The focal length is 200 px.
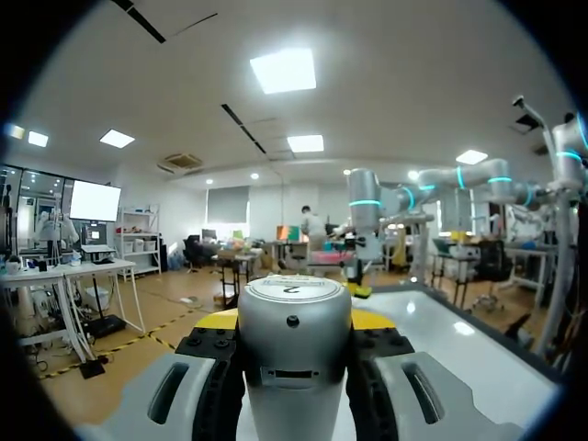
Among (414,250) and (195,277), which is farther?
(195,277)

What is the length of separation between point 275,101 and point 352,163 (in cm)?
244.2

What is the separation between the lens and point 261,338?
0.226 ft

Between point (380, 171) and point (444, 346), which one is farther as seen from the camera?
point (380, 171)

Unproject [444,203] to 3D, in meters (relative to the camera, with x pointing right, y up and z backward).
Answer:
(3.637, 0.587, -3.851)

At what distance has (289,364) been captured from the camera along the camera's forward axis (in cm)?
6.5

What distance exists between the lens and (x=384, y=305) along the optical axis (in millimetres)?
600

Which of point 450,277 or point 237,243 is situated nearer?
point 237,243

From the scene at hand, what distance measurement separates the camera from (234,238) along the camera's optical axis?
2418mm

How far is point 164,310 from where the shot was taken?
196.0 centimetres

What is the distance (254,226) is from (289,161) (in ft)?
6.688

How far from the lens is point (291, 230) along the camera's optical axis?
15.552ft

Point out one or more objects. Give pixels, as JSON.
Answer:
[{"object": "white ceiling", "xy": [386, 55]}]

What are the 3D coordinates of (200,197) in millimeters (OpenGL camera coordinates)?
(-3139, 963, -5666)

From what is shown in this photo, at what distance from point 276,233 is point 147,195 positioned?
357.0 centimetres

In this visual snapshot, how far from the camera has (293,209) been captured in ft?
16.480

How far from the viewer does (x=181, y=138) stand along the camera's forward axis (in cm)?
262.0

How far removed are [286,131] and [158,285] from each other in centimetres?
362.0
